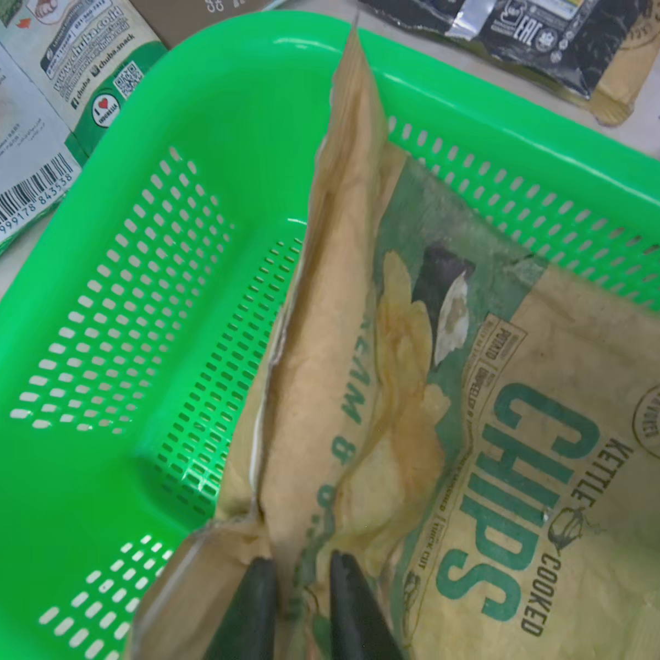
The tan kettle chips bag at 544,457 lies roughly 151 mm from the fingertips.
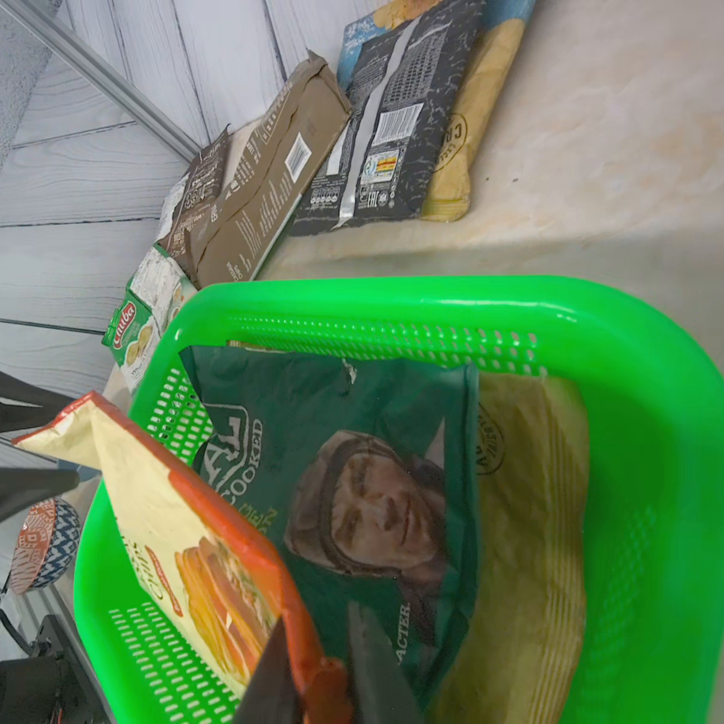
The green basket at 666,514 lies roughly 101 mm from the fingertips.
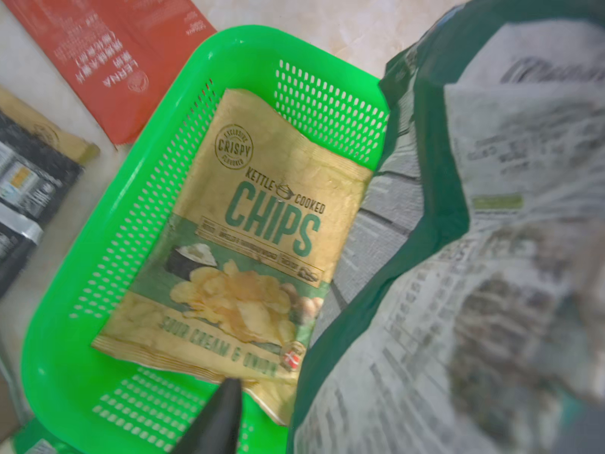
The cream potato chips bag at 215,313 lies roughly 182 mm from the fingertips.
